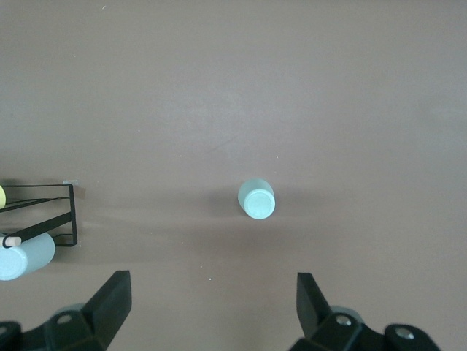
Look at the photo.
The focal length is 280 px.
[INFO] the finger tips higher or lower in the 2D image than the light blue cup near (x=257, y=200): lower
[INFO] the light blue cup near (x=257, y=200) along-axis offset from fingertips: 13.4 inches
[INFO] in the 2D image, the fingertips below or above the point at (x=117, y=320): above
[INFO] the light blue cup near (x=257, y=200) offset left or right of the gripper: right 2.1 inches
